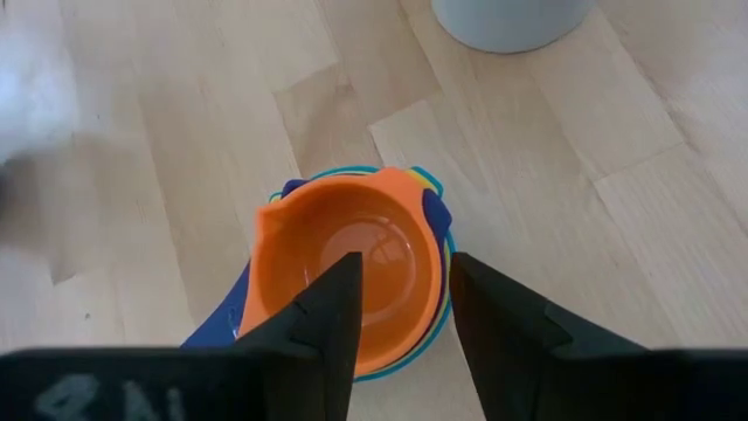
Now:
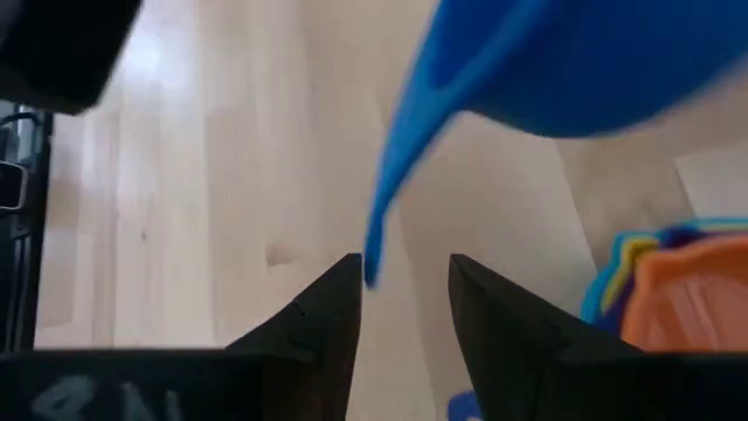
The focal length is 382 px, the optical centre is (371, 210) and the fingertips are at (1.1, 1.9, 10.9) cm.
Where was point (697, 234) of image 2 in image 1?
[298, 183]
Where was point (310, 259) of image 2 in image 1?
[90, 270]
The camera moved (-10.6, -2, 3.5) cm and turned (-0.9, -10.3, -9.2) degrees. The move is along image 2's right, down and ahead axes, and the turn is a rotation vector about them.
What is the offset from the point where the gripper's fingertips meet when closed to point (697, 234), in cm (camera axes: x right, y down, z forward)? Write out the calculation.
Same point in image 1: (298, 183)
Lens distortion: small
Without the rotation = (298, 183) rotated by (0.9, 10.3, 9.2) degrees = (373, 172)
Parallax in x = 373 - 697 = -324 px
Pixels from centre = 373 - 371 = 2 px
Depth = (focal length * move right - pixels from centre * move ahead) / parallax = (382 * (-10.6) - 2 * 3.5) / (-324) = (-4049.2 - 7) / (-324) = -4056.2 / (-324) = 12.5 cm
Right of the camera = (x - centre x) * depth / focal length = (697 - 371) * 12.5 / 382 = 10.7 cm
Down from the camera = (y - centre y) * depth / focal length = (234 - 210) * 12.5 / 382 = 0.8 cm
Offset = (right, down, depth) - fingertips = (10.7, 0.8, 12.5) - (1.1, 1.9, 10.9) = (9.6, -1.1, 1.6) cm
Between the fingers? no
